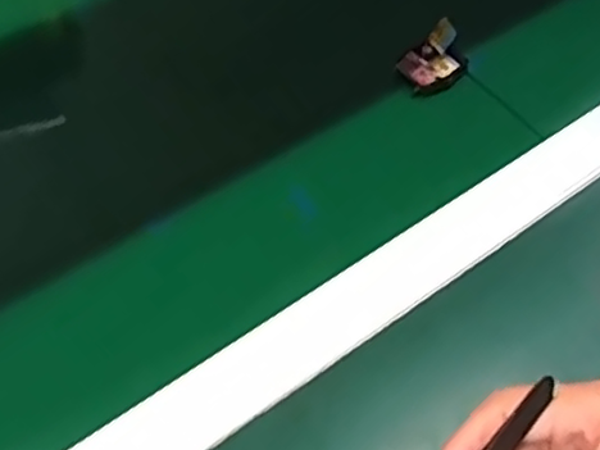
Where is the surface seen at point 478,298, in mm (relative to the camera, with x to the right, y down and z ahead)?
(98, 39, 426)

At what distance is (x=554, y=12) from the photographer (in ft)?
2.337

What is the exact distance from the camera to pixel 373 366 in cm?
41.8

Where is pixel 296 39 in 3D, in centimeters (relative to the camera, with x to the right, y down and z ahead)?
(0.1, -19.4, 83.0)

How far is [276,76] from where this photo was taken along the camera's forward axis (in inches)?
34.41

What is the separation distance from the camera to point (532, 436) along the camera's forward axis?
316mm

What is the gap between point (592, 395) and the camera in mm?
311

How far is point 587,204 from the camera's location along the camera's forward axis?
17.59 inches

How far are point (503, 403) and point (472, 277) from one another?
118 mm

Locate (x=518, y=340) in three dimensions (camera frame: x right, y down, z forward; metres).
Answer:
(0.117, 0.061, 0.419)

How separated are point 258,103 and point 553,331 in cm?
55.7

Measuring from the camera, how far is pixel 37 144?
1.082 metres

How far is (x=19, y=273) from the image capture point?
1083 millimetres

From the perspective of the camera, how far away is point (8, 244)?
1.077 metres
